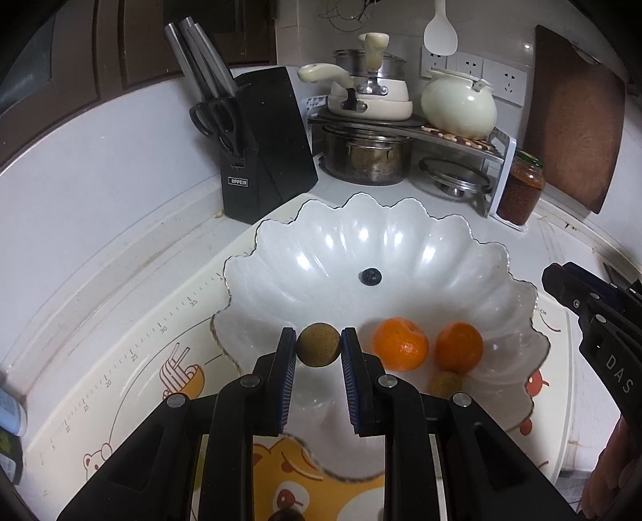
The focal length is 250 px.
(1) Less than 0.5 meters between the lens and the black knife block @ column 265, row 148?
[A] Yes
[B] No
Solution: A
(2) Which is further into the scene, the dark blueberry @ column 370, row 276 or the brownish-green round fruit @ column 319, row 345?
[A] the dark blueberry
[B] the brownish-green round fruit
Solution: A
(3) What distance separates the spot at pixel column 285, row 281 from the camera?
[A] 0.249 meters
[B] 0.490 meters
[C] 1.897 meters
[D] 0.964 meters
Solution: A
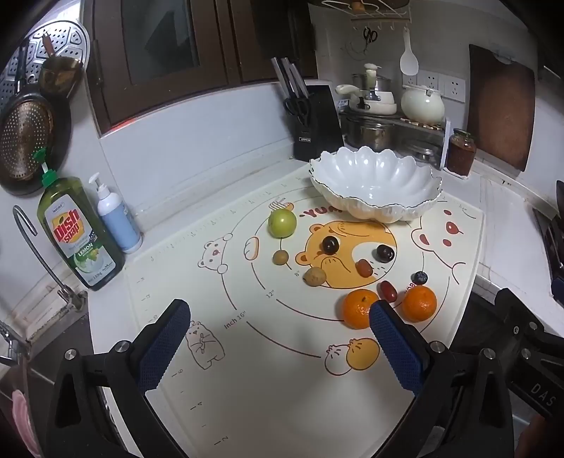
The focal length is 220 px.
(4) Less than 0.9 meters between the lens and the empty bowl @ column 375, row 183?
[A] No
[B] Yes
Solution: B
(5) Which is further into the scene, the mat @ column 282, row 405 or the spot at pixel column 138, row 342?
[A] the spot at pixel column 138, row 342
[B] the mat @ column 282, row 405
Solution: B
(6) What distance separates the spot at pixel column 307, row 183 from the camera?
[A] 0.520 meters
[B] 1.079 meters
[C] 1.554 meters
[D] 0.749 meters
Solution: A
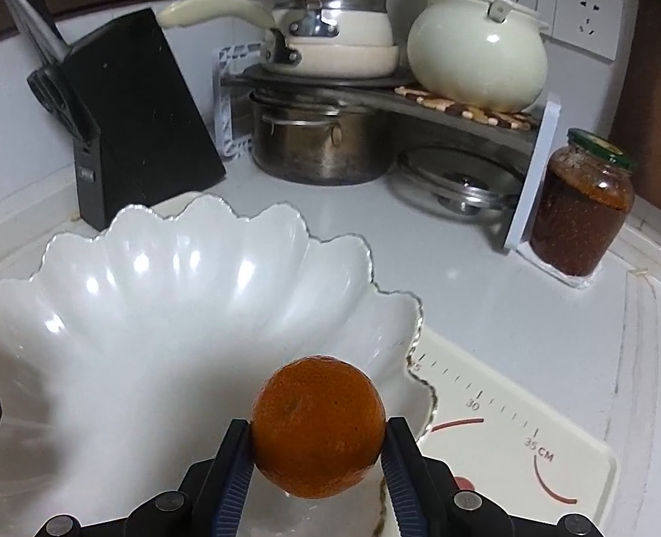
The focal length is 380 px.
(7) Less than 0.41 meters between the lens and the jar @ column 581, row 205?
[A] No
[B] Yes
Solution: B
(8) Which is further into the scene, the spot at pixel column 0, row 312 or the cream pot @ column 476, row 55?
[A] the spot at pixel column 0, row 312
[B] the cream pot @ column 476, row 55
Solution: B
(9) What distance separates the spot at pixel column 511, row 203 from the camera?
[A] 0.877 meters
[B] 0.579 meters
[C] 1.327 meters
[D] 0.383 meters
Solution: D
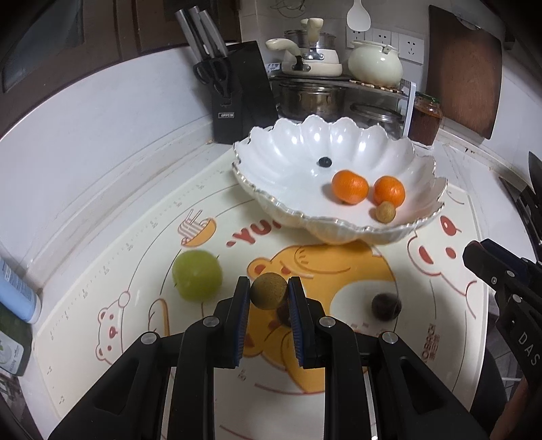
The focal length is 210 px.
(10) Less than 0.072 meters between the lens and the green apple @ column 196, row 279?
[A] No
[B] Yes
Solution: A
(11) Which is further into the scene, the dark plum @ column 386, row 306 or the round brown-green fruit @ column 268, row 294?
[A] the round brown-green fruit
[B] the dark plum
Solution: B
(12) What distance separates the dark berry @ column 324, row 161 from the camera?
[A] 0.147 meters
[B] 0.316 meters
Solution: B
